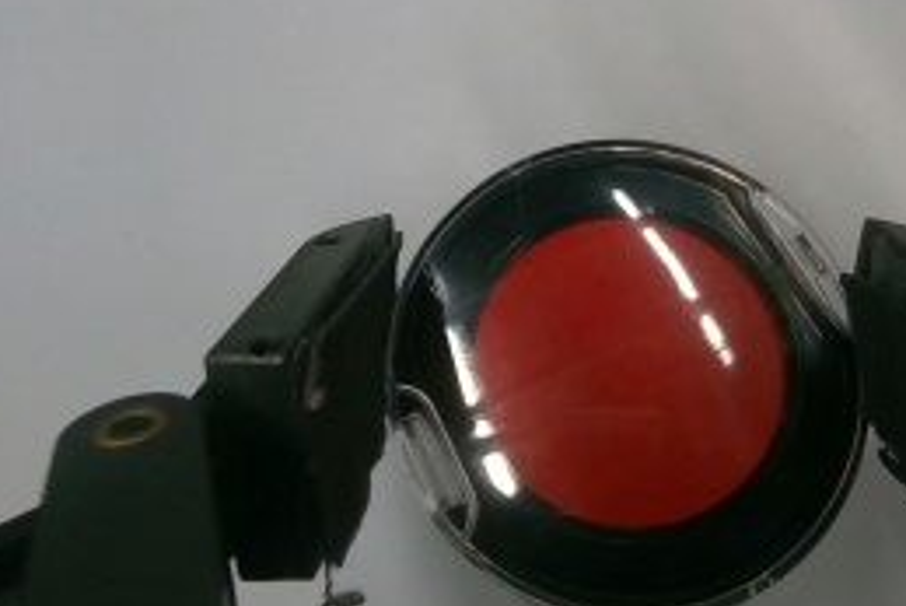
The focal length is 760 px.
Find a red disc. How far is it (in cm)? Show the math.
Location: (627, 362)
Endpoints: (478, 385), (785, 361)
Apparent size = sqrt((785 - 478)^2 + (385 - 361)^2) = 308 px
True size ≈ 3.4 cm
Depth = focal length * true size / apparent size = 760 * 3.4 / 308 = 8.4 cm
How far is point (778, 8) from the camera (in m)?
0.182
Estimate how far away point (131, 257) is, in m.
0.154
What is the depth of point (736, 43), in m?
0.178
